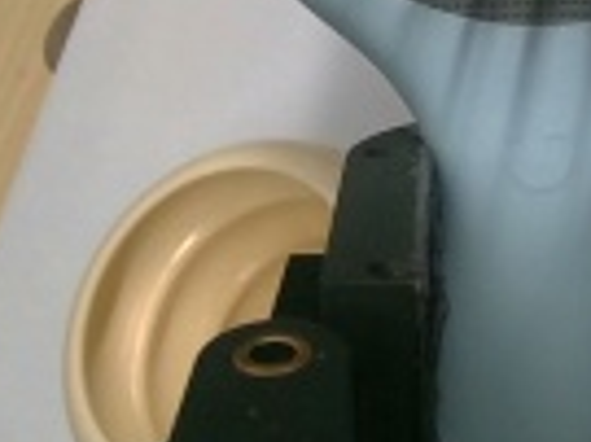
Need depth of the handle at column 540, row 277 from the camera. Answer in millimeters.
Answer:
79 mm or so.
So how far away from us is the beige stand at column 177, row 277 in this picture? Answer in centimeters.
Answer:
I'd estimate 28.0 cm.
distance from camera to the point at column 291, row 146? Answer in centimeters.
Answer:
Looks like 25.0 cm.
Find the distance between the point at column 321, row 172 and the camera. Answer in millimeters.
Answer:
Depth: 239 mm.
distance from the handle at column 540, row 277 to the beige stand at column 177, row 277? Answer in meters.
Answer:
It comes to 0.208 m.
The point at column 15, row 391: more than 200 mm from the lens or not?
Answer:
Yep.
